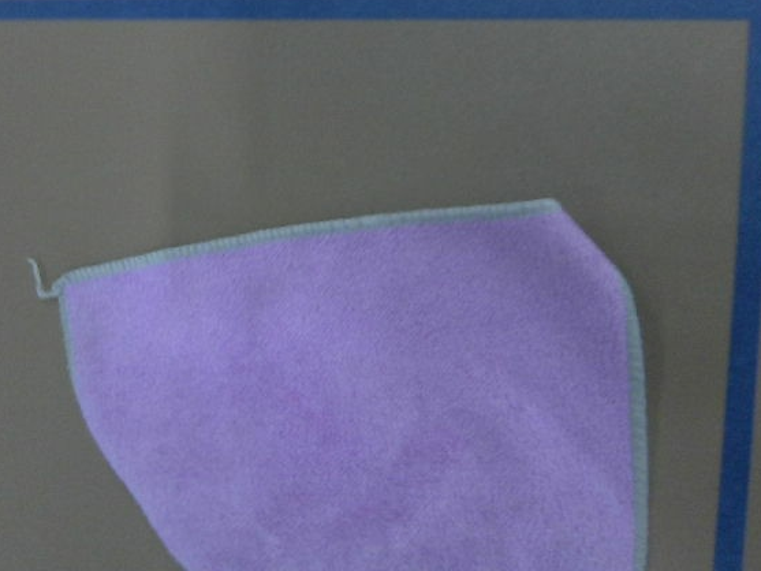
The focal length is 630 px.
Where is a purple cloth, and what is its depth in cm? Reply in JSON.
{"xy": [399, 392], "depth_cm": 24.7}
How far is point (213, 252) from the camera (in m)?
0.26
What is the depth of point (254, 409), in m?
0.26
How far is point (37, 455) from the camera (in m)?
0.28
